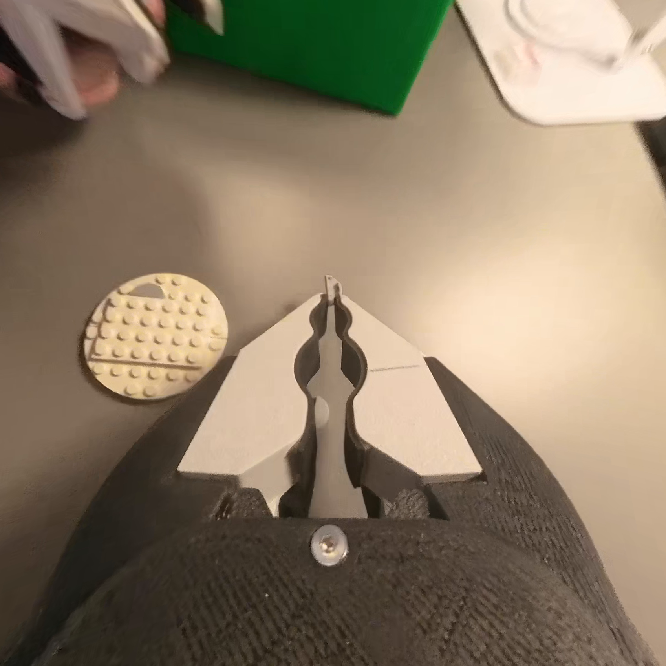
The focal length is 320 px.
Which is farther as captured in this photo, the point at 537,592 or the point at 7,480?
the point at 7,480

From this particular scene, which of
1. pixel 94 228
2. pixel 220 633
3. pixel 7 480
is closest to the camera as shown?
pixel 220 633

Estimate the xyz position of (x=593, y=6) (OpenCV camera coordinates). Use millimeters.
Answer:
(247, -310, 293)

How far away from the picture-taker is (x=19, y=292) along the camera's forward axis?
153 millimetres

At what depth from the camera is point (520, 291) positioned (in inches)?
7.76

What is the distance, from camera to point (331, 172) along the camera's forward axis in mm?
201

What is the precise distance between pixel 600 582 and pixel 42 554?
0.180 metres

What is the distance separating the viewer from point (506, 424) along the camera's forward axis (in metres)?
0.075

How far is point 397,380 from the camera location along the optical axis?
0.088m

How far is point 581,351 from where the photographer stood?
7.53 inches

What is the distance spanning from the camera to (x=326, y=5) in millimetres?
165

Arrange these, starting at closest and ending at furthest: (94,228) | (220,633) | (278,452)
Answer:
1. (220,633)
2. (278,452)
3. (94,228)

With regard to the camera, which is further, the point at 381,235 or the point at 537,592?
the point at 381,235

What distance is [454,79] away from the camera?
0.244m

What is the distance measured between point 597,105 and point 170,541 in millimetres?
384

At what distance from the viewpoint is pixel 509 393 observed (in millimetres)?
177

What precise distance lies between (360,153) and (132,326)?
0.174 m

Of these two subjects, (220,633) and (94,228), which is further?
(94,228)

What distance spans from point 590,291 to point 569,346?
0.045 metres

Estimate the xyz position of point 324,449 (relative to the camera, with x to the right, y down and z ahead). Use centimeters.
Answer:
(-0.4, 5.5, 15.4)

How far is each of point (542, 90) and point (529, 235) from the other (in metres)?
0.139

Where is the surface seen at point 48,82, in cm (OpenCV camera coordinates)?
(-9.6, -8.5, 10.5)

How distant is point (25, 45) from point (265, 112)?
0.135 metres
